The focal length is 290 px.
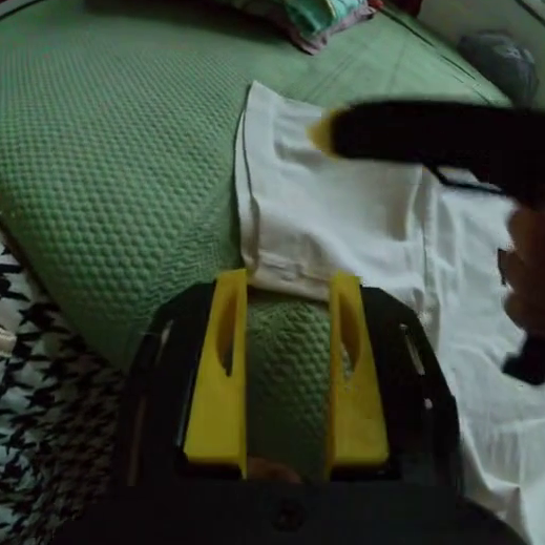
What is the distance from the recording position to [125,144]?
0.181m

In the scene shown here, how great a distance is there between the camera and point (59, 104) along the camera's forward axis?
18.1 cm

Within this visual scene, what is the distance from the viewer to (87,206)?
0.512 ft

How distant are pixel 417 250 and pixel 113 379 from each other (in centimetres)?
29.2

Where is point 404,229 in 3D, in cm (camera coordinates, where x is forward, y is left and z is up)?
(23.5, -11.2, 3.8)

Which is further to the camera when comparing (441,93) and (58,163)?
(441,93)

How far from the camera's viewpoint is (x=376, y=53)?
0.460 metres

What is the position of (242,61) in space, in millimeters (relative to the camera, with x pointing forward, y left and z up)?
(283, 37, 235)

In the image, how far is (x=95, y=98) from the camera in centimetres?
19.3

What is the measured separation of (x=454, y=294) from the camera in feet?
0.722

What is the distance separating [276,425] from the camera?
163mm

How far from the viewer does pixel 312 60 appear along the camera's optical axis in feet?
1.130

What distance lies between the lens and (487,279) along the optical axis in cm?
23.8

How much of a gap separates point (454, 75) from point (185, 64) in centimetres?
76.2

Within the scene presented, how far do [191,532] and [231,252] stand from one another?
147mm

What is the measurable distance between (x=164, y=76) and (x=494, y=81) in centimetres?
133.9

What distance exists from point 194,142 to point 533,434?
0.400m

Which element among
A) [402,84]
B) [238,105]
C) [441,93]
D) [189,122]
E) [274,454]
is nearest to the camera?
[274,454]

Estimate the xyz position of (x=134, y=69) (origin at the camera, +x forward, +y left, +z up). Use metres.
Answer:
(0.224, 0.130, 0.190)

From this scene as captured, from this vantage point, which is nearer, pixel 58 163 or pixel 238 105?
pixel 58 163

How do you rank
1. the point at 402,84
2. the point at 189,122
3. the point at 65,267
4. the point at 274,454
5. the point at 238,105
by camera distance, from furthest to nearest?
the point at 402,84 → the point at 238,105 → the point at 189,122 → the point at 274,454 → the point at 65,267

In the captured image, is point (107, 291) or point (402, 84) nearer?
point (107, 291)

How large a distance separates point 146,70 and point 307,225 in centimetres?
21.3
